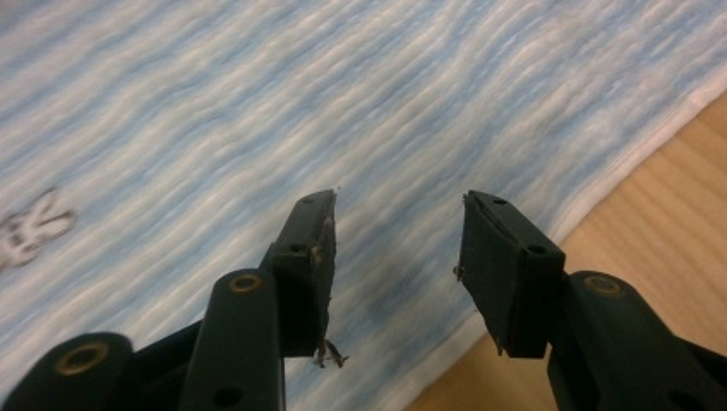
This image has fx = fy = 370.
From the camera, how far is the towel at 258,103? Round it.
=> 15 cm
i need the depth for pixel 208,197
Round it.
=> 14 cm
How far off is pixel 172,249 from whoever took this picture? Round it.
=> 13 cm
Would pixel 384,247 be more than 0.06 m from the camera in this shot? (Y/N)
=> Y
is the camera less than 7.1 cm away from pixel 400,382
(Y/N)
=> N
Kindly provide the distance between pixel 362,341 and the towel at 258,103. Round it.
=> 10 cm
